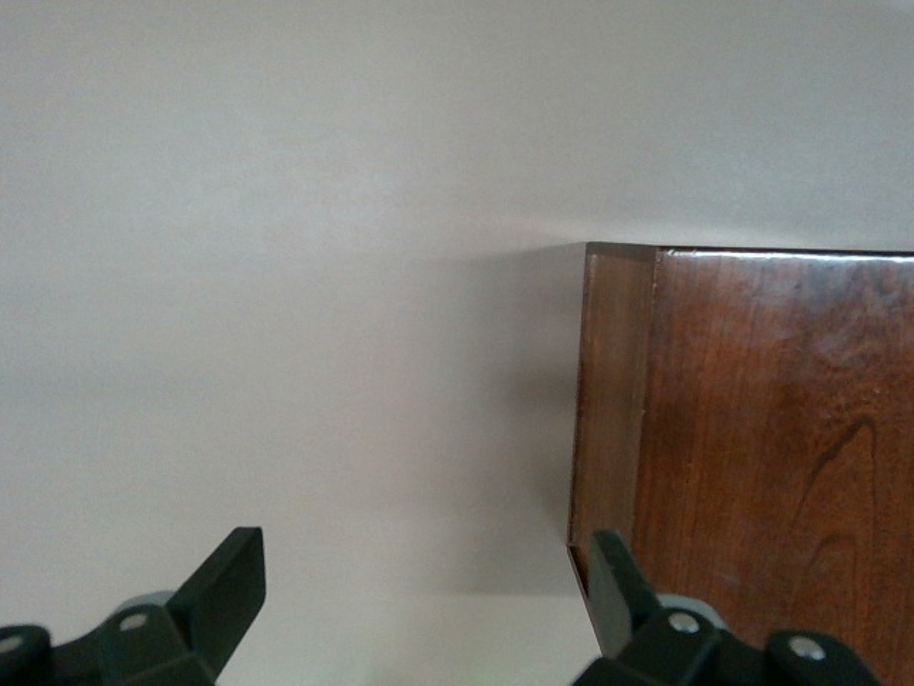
The axial distance from the jaws to the box near [771, 430] is 220 millimetres.
The arm's lateral step to align the jaws with the box near [771, 430] is 227 millimetres right.
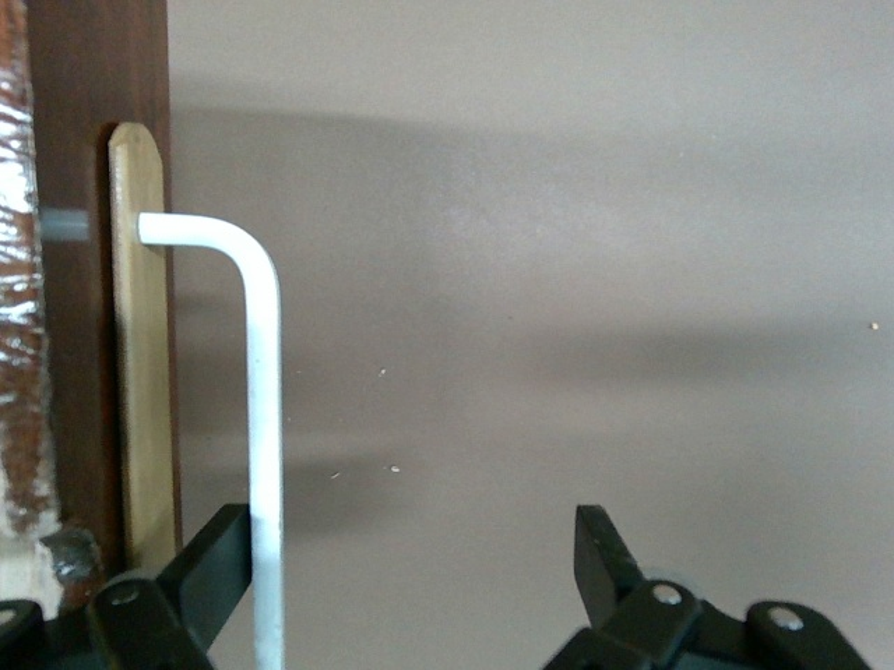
The arm's lateral step to align the jaws with the handle bar near [263, 419] is 35 millimetres left.
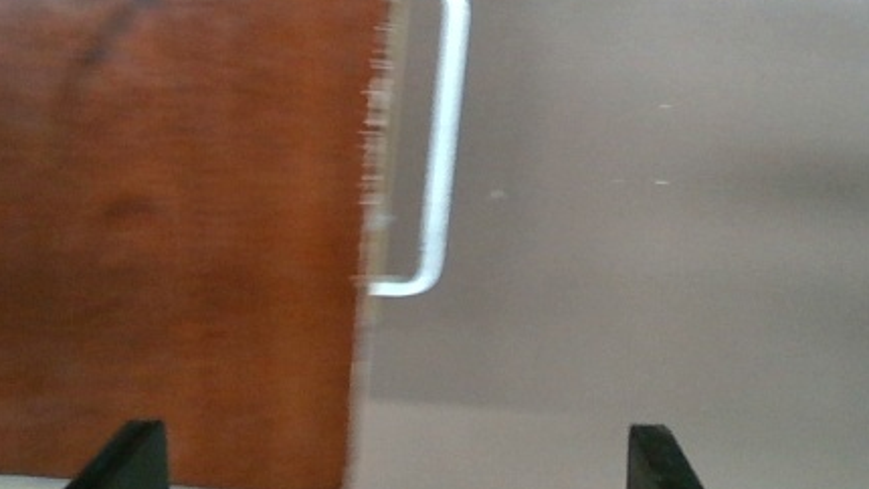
The arm's lateral step to align the jaws with the handle near [437, 134] is 3 millimetres right.
